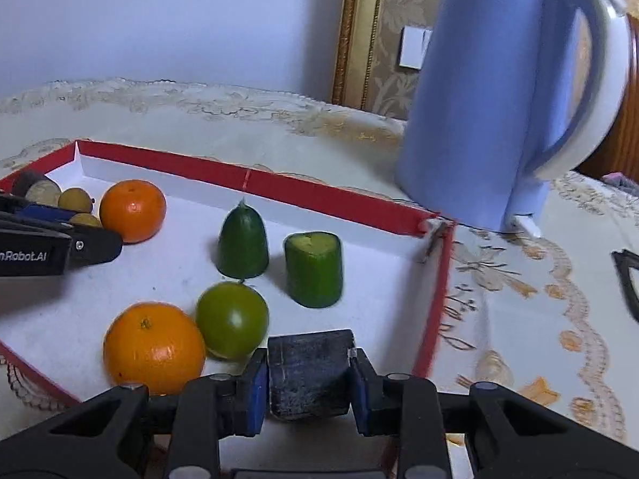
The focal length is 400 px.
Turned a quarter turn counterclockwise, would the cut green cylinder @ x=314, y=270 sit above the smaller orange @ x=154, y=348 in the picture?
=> Yes.
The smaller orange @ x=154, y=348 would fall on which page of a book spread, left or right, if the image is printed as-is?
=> Left.
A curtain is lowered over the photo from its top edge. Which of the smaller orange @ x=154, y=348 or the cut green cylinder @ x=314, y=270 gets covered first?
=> The cut green cylinder.
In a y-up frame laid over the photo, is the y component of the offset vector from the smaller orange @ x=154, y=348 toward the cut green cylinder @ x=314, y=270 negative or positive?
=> Positive.
